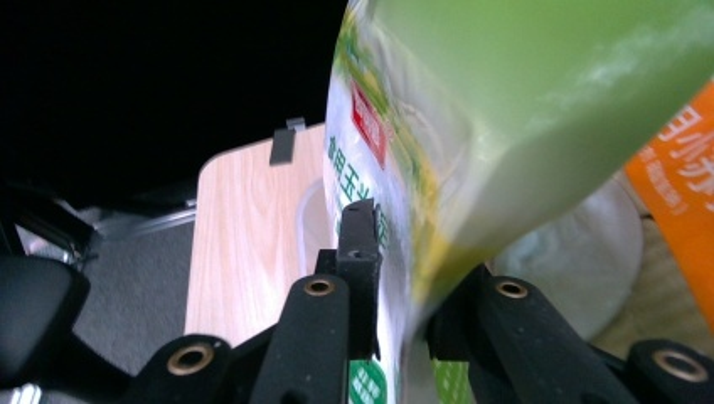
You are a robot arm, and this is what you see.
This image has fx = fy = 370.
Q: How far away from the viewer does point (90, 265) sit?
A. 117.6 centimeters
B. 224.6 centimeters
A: A. 117.6 centimeters
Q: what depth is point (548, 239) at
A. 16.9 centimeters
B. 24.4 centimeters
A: B. 24.4 centimeters
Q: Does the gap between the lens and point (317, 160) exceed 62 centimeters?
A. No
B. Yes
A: A. No
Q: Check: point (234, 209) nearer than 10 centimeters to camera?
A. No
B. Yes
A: A. No
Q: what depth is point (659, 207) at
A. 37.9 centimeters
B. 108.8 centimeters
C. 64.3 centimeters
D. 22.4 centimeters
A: D. 22.4 centimeters
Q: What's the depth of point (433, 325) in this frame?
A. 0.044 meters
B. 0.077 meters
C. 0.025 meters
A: B. 0.077 meters
